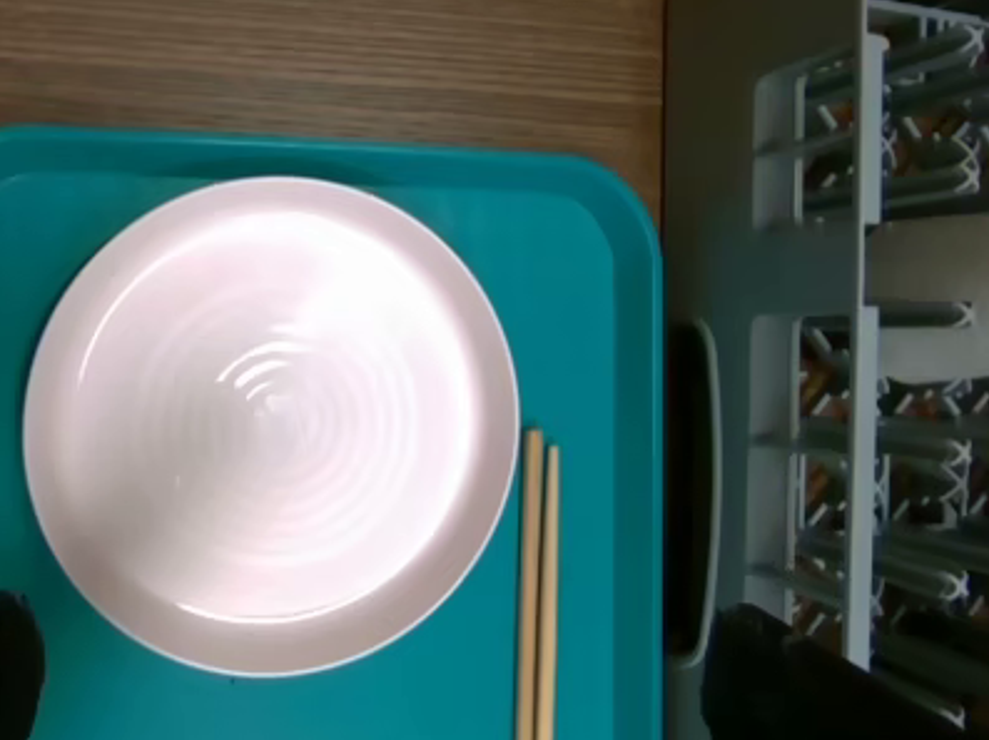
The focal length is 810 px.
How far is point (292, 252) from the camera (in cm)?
31.2
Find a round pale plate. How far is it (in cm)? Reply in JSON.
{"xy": [270, 397], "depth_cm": 31.5}
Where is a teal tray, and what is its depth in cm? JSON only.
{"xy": [387, 723], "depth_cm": 33.4}
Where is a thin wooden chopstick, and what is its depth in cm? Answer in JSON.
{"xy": [531, 437], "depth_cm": 34.6}
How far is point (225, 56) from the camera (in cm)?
31.5
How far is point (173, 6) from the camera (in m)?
0.309
